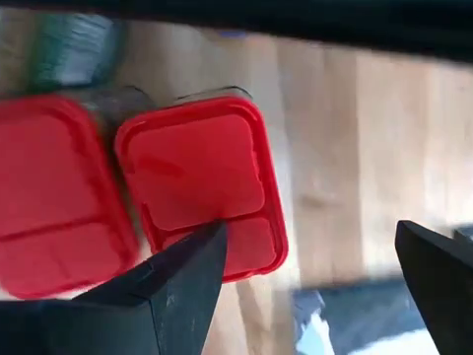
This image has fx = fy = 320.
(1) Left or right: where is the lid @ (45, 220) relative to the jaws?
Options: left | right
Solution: left
